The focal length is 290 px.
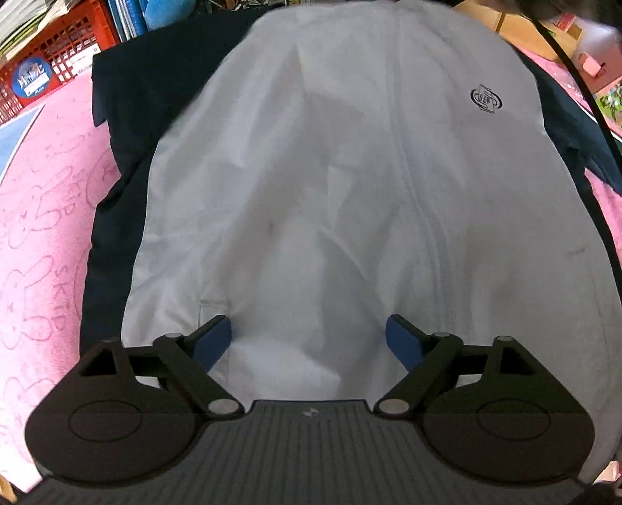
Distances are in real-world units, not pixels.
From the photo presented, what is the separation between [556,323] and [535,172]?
0.10 metres

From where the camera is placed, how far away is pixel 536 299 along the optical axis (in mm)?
140

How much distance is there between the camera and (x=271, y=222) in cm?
15.6

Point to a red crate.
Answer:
(51, 58)

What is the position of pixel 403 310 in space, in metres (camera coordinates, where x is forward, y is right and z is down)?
(0.145, 0.045, 0.028)

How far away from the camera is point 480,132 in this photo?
0.532ft

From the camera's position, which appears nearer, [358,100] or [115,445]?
[115,445]

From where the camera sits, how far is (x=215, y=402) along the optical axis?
0.06 m

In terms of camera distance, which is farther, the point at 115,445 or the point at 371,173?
the point at 371,173

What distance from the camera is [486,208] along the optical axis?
151 millimetres

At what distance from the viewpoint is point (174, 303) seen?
0.15 meters

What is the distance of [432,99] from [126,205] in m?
0.23

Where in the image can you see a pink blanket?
[43, 233]

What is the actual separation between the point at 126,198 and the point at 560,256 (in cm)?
30.4

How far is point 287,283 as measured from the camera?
14.9cm

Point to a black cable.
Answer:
(587, 95)

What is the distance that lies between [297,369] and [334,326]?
0.03m

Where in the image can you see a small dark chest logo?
(486, 100)

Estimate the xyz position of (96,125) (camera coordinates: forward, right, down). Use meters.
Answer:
(0.203, -0.217, -0.131)

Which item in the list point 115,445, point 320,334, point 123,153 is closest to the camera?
point 115,445

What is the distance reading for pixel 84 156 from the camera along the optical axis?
0.629 ft
